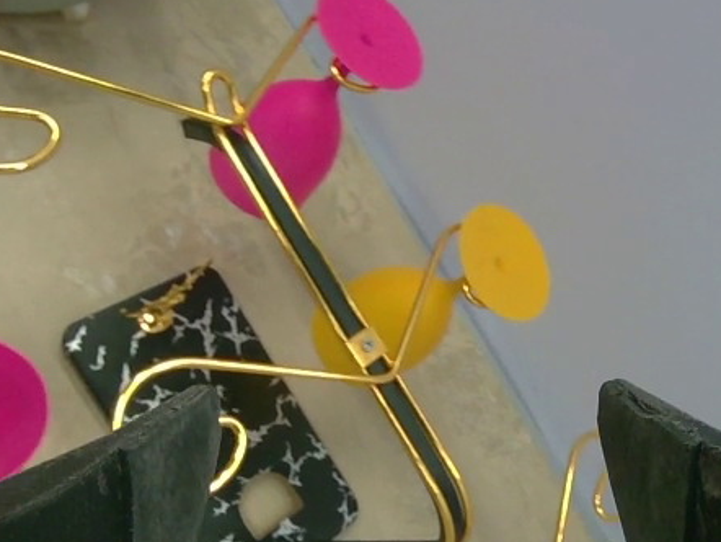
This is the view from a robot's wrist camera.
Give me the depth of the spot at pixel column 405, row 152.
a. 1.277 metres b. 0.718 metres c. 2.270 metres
b

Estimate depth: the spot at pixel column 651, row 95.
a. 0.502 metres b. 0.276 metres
a

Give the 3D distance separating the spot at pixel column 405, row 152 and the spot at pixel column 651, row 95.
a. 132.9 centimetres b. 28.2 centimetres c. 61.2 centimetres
b

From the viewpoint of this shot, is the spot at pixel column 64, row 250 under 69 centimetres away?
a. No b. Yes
b

